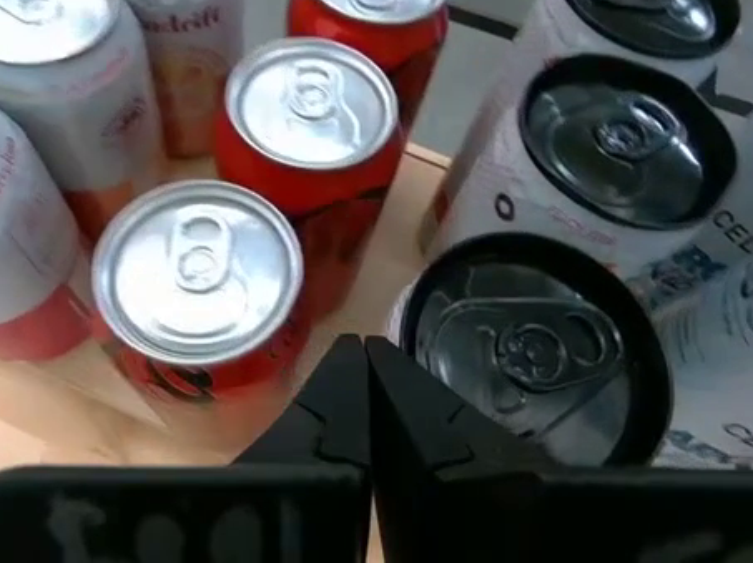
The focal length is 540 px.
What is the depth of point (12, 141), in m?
0.169
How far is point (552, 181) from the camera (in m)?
0.137
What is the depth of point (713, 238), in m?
0.194
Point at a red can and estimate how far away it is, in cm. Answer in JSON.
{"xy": [369, 7], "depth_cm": 19.3}
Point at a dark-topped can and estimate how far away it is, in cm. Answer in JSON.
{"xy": [602, 171], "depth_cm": 13.8}
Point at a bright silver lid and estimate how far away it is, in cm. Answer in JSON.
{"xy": [196, 266], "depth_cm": 14.3}
